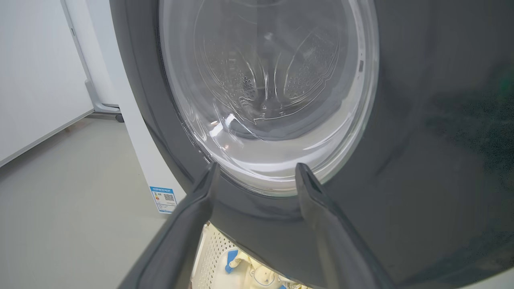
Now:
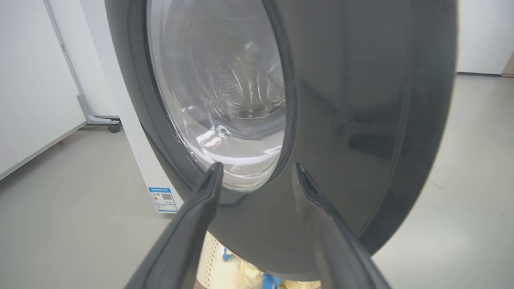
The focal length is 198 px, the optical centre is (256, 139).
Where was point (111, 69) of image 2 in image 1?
[111, 54]
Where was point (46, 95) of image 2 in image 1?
[53, 80]
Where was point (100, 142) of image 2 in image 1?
[107, 131]
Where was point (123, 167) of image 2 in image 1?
[127, 159]
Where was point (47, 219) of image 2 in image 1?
[45, 210]
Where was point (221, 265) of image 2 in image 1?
[223, 278]
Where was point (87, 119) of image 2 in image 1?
[95, 107]
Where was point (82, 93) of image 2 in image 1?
[90, 80]
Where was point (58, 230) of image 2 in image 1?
[56, 223]
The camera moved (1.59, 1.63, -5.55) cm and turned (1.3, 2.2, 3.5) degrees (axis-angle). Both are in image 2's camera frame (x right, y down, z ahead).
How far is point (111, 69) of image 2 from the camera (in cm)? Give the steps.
Match in image 1: (111, 54)
Lens distortion: small
Corrected for the turn = (111, 54) rotated by (-1.3, -2.2, -3.5) degrees = (95, 66)
Disparity in x = 95 − 111 = -16 px
Pixels from centre = 95 − 256 = -161 px
Depth = (focal length × move right − pixels from centre × move ahead) ÷ disparity = (198 × 1.59 − (-161) × (-5.55)) ÷ (-16) = (314.82 − 893.55) ÷ (-16) = -578.73 ÷ (-16) = 36.2 cm
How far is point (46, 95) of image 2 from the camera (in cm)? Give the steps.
Match in image 1: (53, 80)
Lens distortion: too large to triangulate
Depth ≈ 88.4 cm
